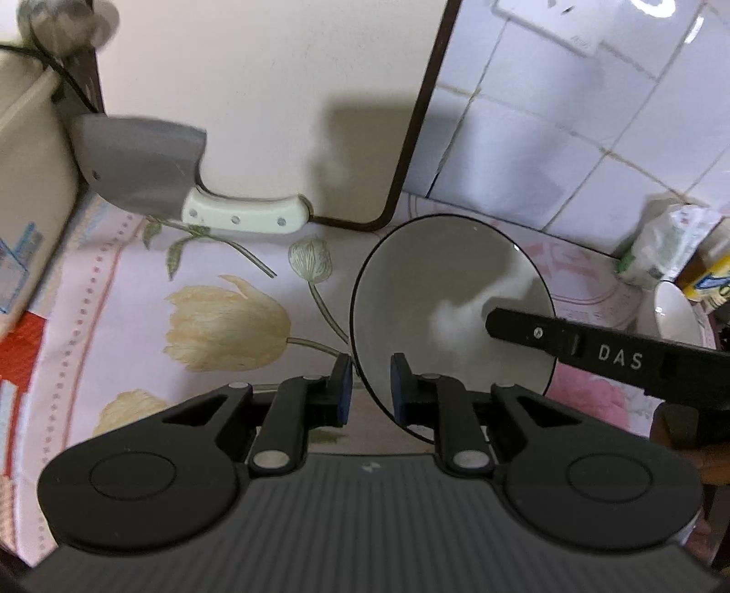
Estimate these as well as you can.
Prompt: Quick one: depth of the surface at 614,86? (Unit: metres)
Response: 0.196 m

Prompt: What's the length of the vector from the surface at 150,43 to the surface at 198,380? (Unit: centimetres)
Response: 25.3 cm

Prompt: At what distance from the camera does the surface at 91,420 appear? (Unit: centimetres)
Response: 17.4 cm

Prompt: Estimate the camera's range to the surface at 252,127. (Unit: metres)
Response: 0.226 m

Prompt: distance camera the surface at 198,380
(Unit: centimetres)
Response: 21.3 cm

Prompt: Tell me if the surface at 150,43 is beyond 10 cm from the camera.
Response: yep

